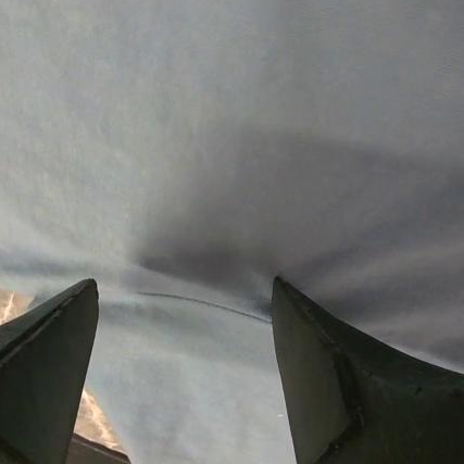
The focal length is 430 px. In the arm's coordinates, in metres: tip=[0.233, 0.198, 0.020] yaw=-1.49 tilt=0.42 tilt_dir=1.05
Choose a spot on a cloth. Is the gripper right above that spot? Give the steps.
Cloth: at (201, 141)
Spot straight below the gripper: (195, 269)
Gap right in the picture: about 0.003 m
Gap up in the picture: about 0.051 m
Picture right, in the arm's axes = (cos(yaw), sin(yaw)) = (cos(-1.49), sin(-1.49)) = (0.081, -0.997)
Picture up, in the arm's axes = (-sin(yaw), cos(yaw)) = (0.997, 0.081)
Move = gap right * picture right + gap up * picture up = 0.003 * (0.081, -0.997) + 0.051 * (0.997, 0.081) = (0.051, 0.001) m
Target = tip + move = (0.233, 0.198) + (0.051, 0.001) = (0.284, 0.199) m
Distance to move = sqrt(0.051^2 + 0.001^2) = 0.051 m
Lined up (within 0.02 m)? 0.051 >= 0.02, so no
